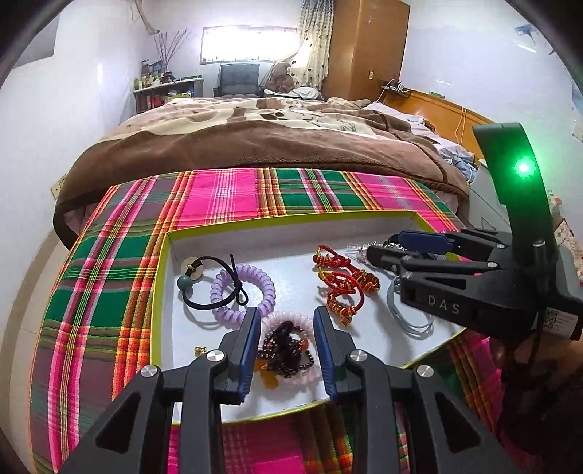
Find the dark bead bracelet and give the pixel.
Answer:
(287, 350)

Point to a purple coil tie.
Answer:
(266,282)

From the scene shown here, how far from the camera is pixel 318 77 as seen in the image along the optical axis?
2056 mm

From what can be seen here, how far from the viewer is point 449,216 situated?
321 millimetres

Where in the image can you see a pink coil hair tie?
(270, 322)

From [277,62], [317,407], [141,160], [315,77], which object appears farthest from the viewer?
[315,77]

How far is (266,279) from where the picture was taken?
177 mm

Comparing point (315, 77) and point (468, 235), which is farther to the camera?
point (315, 77)

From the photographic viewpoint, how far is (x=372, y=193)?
1.081ft

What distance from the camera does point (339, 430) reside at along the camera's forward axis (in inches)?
4.24

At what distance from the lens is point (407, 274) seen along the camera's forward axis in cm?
12.1

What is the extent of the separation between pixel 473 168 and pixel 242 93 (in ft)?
7.458

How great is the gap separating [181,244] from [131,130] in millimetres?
769

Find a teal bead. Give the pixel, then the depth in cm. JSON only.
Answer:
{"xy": [184, 282], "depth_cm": 16.5}

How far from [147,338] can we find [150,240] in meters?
0.114

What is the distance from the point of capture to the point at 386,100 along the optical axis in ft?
5.622

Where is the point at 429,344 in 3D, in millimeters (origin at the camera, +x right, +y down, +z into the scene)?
(120, 76, 153)

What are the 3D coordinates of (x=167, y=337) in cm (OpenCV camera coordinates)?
(-8.4, 5.7, 13.1)

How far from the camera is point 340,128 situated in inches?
36.24

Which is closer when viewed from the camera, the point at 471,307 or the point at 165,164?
the point at 471,307

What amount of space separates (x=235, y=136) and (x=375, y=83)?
192.4 centimetres
